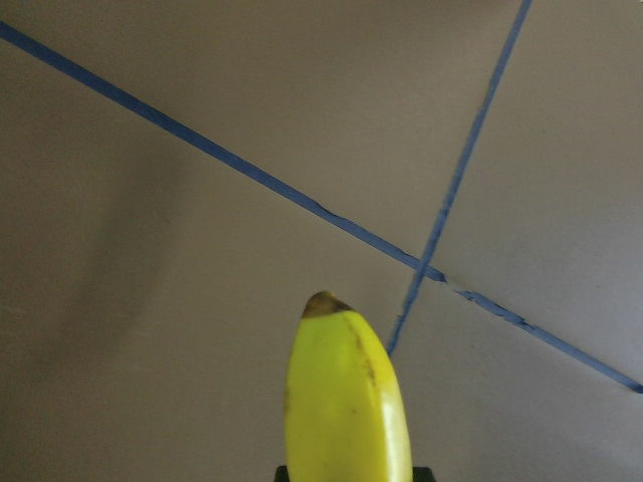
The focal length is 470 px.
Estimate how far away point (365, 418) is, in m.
0.128
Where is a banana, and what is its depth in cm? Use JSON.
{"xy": [345, 421], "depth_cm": 12.8}
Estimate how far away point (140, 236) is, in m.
0.336
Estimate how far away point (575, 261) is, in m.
0.479
